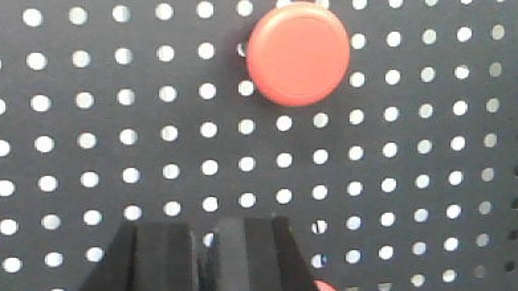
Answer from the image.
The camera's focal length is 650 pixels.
Q1. Can you estimate how wide the red button @ 298,48 actually is, in cm? No need to be exact.
A1. 4 cm.

Q2. depth of the red button @ 298,48
(in cm) No need to be exact.
A2. 24 cm.

